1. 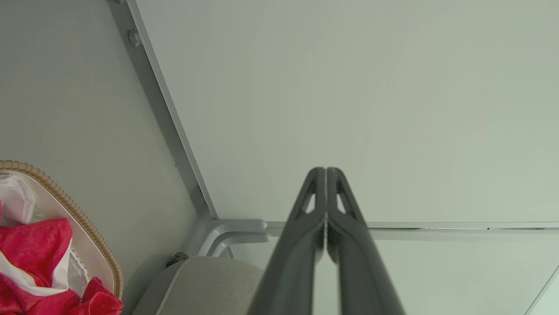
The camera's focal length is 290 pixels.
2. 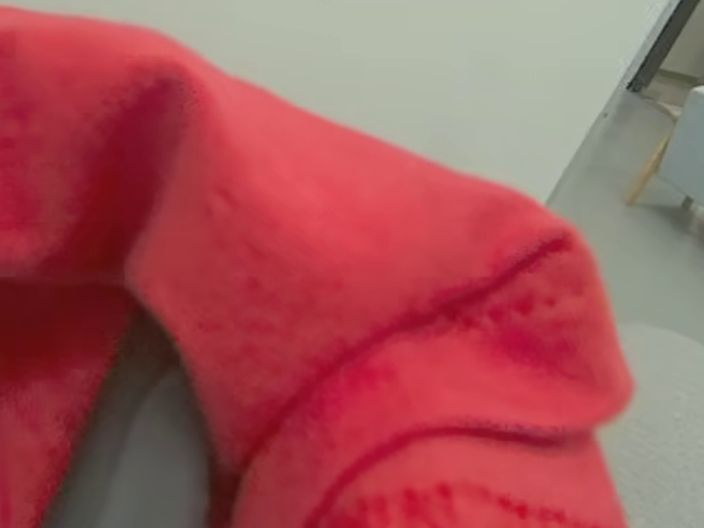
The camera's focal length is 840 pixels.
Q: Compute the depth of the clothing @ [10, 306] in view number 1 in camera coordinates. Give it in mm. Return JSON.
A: {"answer_mm": 359}
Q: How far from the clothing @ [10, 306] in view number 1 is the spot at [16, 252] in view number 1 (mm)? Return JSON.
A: {"answer_mm": 66}
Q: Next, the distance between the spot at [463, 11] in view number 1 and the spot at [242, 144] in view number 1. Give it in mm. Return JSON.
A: {"answer_mm": 573}
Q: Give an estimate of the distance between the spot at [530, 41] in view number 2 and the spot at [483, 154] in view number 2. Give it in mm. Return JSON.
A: {"answer_mm": 132}
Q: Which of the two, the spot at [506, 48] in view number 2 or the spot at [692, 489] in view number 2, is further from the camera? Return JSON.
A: {"answer": "spot at [506, 48] in view number 2"}
